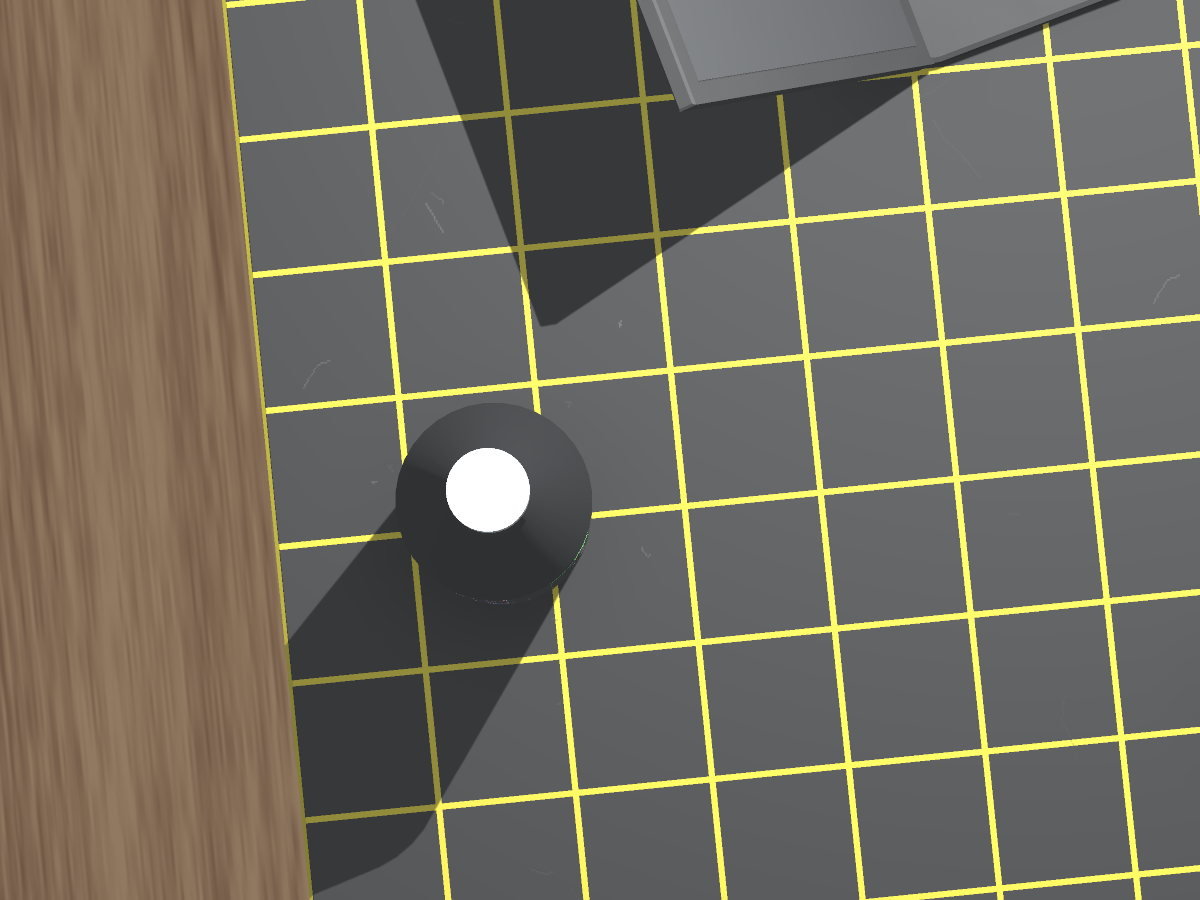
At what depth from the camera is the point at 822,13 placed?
1766 mm

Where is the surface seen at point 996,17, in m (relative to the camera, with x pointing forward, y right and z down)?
(1.837, 0.170, -0.185)

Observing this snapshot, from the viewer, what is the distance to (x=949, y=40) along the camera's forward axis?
1837 mm

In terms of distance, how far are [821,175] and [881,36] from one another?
74 millimetres

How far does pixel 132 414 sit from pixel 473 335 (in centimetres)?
87.5

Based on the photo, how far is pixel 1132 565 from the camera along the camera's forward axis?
72.38 inches

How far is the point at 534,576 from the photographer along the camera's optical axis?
1.640m

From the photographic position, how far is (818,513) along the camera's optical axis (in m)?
1.839

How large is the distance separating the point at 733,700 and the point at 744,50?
29.8 centimetres

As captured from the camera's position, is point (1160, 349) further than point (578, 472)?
Yes

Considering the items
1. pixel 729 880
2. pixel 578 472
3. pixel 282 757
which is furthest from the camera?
pixel 282 757

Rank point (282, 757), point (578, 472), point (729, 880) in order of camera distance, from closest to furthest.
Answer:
point (578, 472)
point (729, 880)
point (282, 757)

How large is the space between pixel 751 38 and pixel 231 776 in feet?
3.521

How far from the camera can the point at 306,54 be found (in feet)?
6.059

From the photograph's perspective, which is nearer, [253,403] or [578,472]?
[578,472]

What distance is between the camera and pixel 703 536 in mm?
1838

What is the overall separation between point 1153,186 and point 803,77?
19.6 centimetres

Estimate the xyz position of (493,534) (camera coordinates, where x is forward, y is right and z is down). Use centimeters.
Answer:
(157.5, -3.9, 3.1)

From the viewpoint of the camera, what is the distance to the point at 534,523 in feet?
5.275

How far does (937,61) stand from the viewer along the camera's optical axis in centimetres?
183.8

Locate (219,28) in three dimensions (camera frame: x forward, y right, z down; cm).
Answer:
(269.5, -23.9, -26.5)

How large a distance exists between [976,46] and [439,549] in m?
0.371
